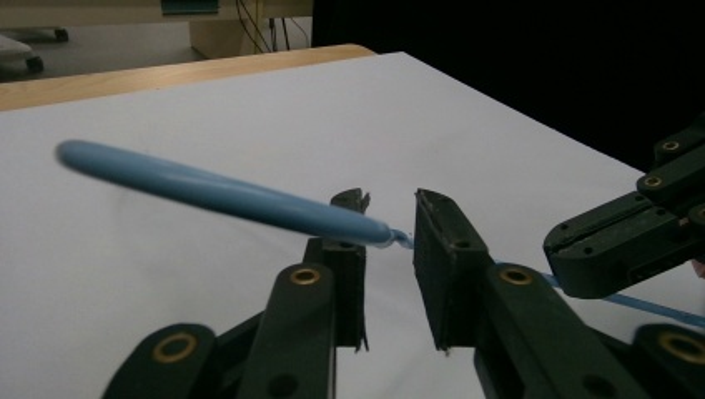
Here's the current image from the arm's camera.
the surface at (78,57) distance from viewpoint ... 154.1 cm
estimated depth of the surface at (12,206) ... 21.7 cm
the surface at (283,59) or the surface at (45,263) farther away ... the surface at (283,59)
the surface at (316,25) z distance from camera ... 133.7 cm
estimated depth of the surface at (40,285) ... 18.5 cm
